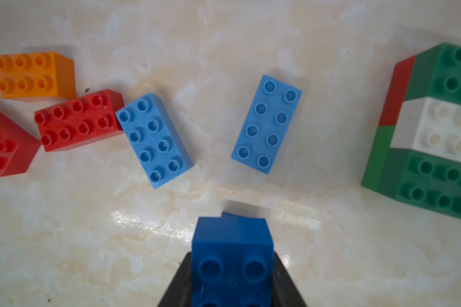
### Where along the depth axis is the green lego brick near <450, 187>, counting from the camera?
About 13.0 centimetres

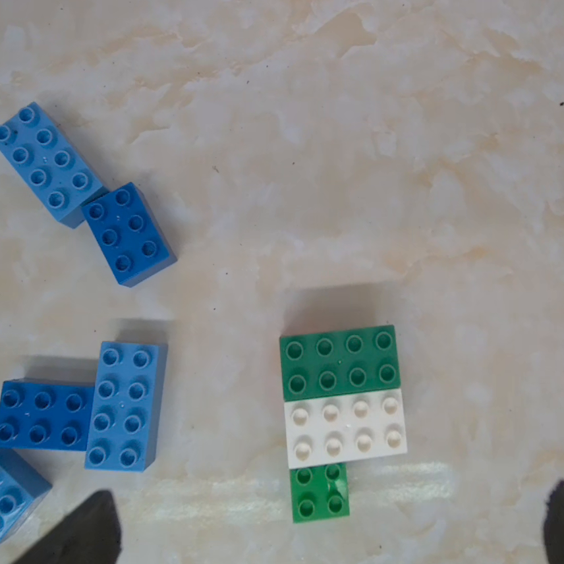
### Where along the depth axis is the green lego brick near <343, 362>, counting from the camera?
About 24.2 centimetres

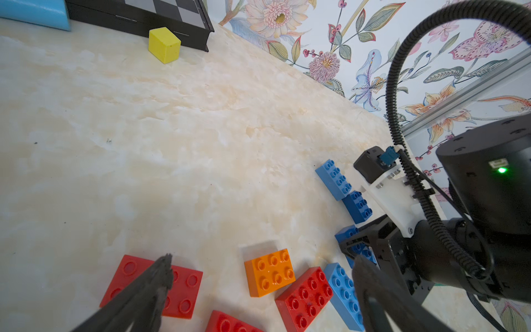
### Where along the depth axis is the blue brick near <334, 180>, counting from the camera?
About 31.8 centimetres

